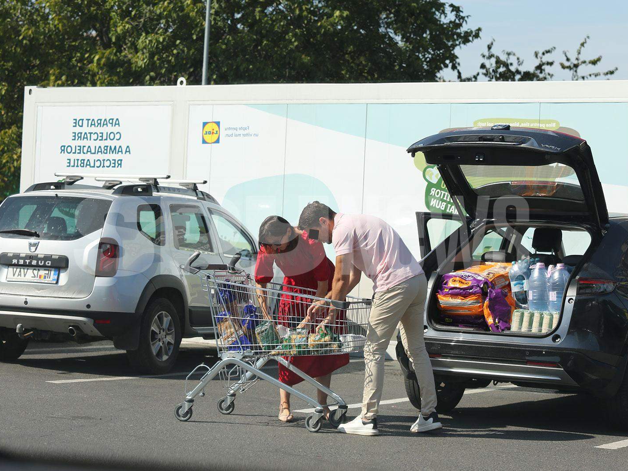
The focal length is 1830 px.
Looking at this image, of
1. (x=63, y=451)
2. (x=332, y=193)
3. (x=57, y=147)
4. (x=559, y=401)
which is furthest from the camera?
(x=57, y=147)

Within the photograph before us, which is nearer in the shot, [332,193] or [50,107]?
[332,193]

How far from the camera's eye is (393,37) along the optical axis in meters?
53.9

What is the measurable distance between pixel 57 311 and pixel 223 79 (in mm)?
34132

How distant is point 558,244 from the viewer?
1576cm

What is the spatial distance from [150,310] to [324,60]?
3390 centimetres

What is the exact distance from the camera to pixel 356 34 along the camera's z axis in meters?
51.9

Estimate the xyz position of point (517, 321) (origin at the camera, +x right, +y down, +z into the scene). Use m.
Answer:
(1.58, 0.66, 14.21)

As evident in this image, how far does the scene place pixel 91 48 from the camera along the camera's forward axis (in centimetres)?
5449

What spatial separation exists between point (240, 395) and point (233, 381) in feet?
1.84

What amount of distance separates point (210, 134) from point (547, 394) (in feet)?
37.6

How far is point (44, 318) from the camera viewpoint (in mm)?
16672

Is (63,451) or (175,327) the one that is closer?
(63,451)

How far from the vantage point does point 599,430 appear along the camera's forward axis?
14.2 m

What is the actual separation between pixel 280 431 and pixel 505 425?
7.29 feet

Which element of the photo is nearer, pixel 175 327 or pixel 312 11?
pixel 175 327

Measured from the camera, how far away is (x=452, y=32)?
177 feet

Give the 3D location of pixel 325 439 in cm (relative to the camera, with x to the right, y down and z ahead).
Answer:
(8, 140, 1261)

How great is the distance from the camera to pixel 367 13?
52261 millimetres

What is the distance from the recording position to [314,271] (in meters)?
14.0

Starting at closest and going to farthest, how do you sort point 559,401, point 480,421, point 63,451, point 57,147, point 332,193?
point 63,451 → point 480,421 → point 559,401 → point 332,193 → point 57,147

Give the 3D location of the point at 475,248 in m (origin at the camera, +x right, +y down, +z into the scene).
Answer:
(1.37, 0.11, 15.59)

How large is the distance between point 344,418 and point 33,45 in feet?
140
